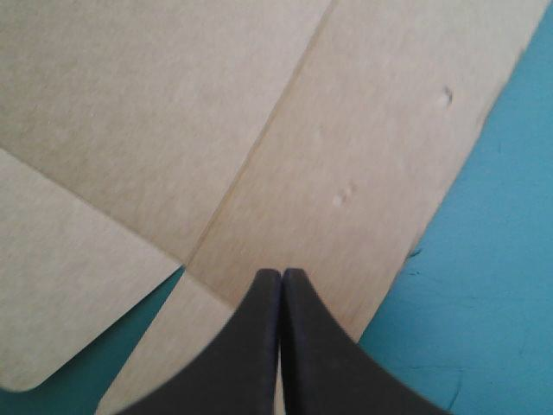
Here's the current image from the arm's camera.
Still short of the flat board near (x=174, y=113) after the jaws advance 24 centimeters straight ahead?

no

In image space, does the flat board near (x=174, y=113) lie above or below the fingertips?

The flat board near (x=174, y=113) appears above the fingertips in the photo.

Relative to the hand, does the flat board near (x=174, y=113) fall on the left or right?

Left, no doubt.

